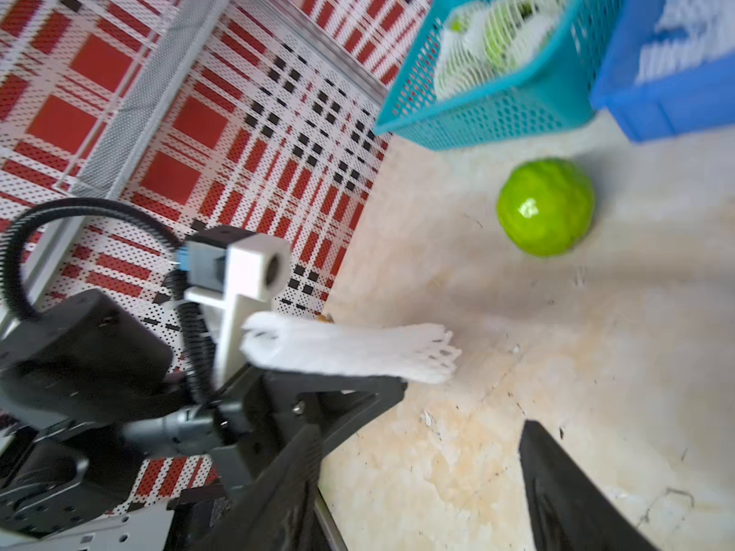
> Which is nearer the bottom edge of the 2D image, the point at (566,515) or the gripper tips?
The point at (566,515).
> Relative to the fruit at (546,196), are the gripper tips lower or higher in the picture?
Lower.
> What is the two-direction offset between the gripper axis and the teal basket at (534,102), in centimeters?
Right 11 centimeters, up 9 centimeters.
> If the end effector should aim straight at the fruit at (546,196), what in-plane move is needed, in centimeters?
Right 10 centimeters, up 3 centimeters.
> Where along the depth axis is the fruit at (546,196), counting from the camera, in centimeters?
About 23 centimeters.
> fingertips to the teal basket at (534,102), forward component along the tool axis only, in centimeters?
About 25 centimeters.
